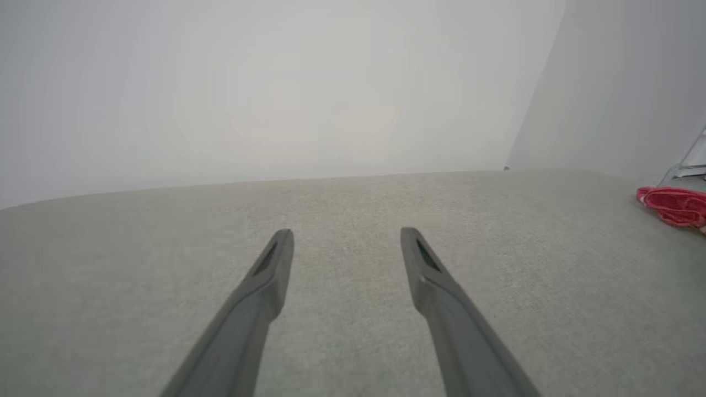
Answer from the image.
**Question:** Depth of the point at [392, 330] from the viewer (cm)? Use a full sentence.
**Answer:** The z-distance from the camera to the point at [392, 330] is 19.2 cm.

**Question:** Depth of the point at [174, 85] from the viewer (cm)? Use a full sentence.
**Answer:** The z-distance from the camera to the point at [174, 85] is 43.9 cm.

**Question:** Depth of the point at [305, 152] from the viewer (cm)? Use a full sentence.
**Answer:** The z-distance from the camera to the point at [305, 152] is 56.2 cm.

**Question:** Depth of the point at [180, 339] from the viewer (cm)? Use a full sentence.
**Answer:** The z-distance from the camera to the point at [180, 339] is 17.9 cm.

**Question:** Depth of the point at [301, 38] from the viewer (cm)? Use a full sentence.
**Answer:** The z-distance from the camera to the point at [301, 38] is 45.5 cm.

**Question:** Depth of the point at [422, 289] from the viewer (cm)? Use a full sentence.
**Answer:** The z-distance from the camera to the point at [422, 289] is 7.9 cm.

